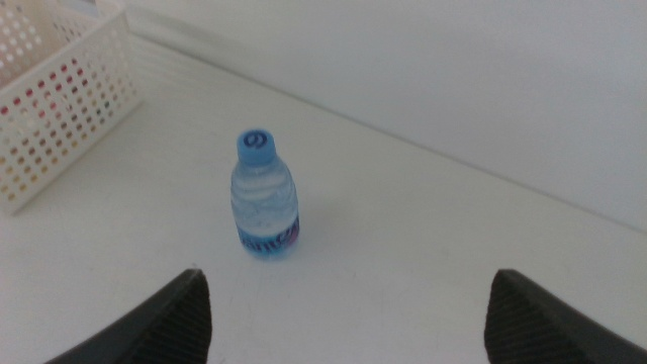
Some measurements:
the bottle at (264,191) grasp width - 6 cm
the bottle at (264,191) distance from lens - 41 cm
